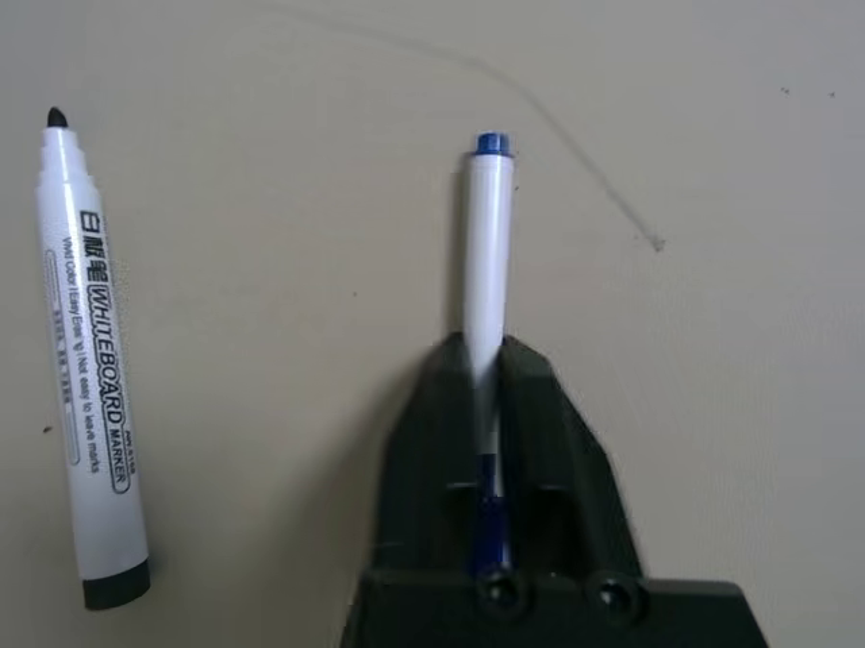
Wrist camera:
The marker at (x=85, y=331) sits 12.9cm from the camera.
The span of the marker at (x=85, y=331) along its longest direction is 12.6cm.
